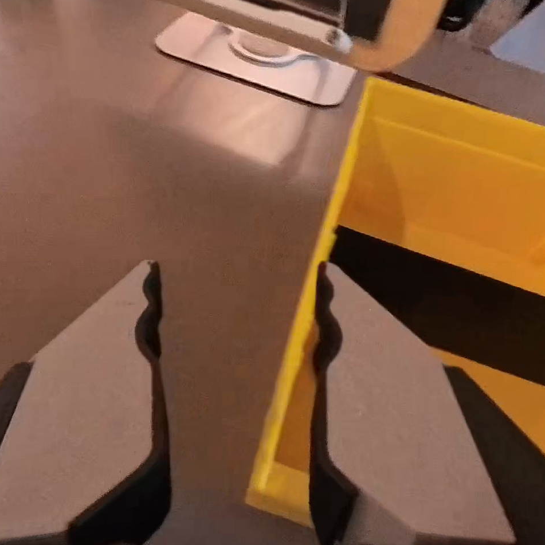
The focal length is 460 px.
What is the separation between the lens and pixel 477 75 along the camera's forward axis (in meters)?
0.658

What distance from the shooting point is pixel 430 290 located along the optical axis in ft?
0.974

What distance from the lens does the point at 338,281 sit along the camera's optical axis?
0.122 metres

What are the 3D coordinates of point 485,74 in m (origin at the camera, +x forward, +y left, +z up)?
(0.666, -0.283, 0.261)

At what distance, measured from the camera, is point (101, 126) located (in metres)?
0.434

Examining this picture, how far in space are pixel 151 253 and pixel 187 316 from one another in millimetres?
63

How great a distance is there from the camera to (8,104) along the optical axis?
43.0 cm

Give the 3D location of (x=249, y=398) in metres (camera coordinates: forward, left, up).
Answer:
(0.282, 0.015, -0.080)

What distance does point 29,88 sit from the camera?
453 mm

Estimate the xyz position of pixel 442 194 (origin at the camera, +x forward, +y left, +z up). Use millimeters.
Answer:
(399, -139, 61)

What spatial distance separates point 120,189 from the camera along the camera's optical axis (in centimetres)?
38.3

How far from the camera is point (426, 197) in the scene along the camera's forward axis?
0.404 m

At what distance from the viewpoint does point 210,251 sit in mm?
358
